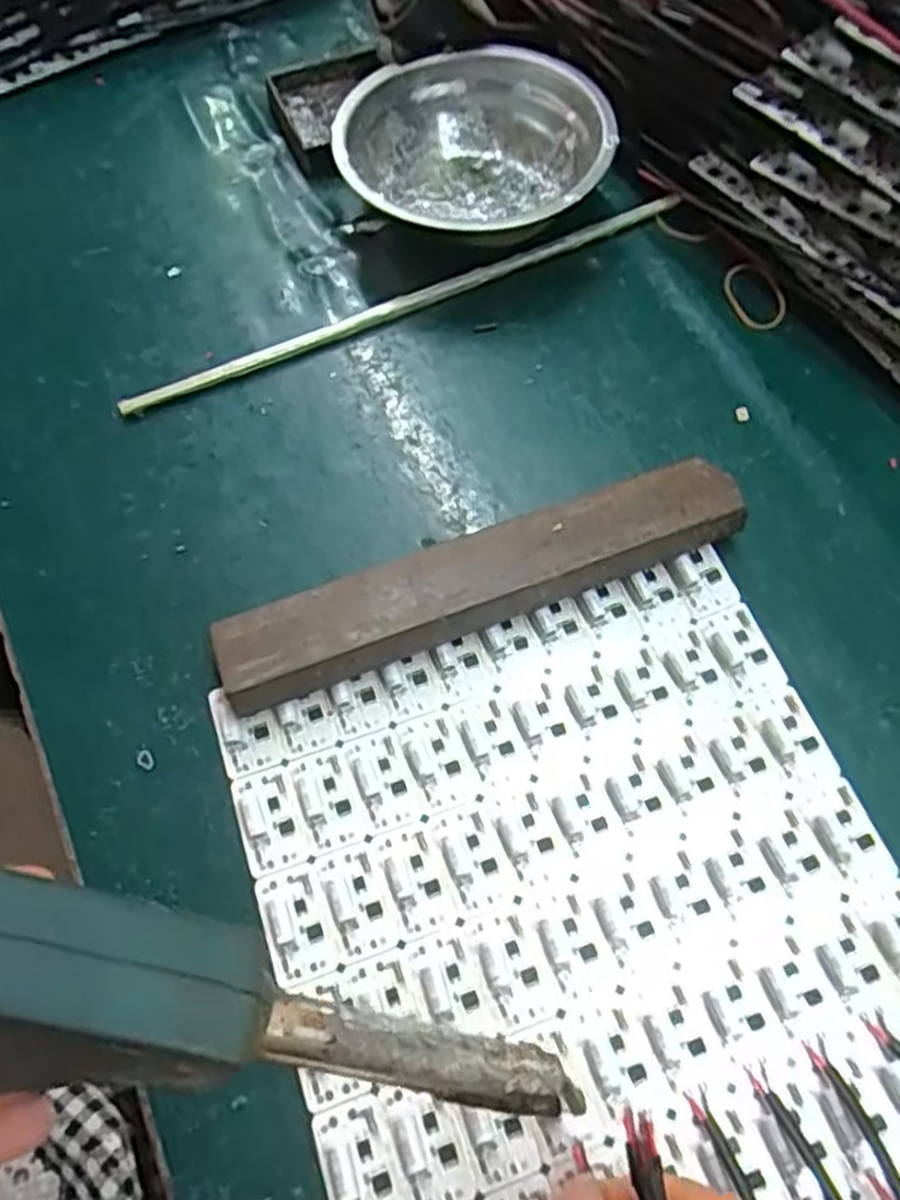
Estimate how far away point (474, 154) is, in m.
0.394
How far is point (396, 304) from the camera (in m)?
0.385
